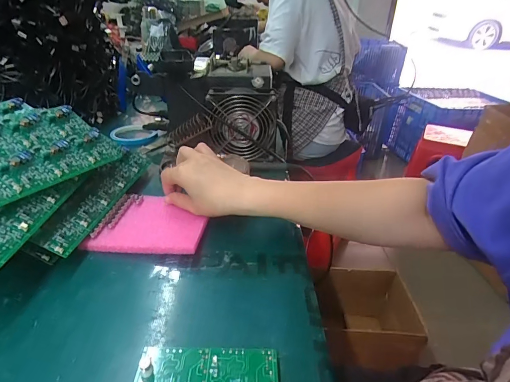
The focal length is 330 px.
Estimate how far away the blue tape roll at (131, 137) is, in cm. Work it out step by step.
Edges: (109, 136), (158, 136)
Physical span ~ 9.9 cm
Apparent span = 158 - 109 = 49 px
Distance = focal length * physical span / apparent span = 330 * 9.9 / 49 = 66.7 cm
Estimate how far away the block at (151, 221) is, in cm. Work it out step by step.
Edges: (81, 242), (197, 247)
Physical span ~ 14.7 cm
Apparent span = sqrt((197 - 81)**2 + (247 - 242)**2) = 116 px
Distance = focal length * physical span / apparent span = 330 * 14.7 / 116 = 41.8 cm
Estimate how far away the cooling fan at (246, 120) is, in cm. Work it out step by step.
Edges: (249, 94), (249, 161)
Physical span ~ 11.8 cm
Apparent span = 161 - 94 = 67 px
Distance = focal length * physical span / apparent span = 330 * 11.8 / 67 = 58.1 cm
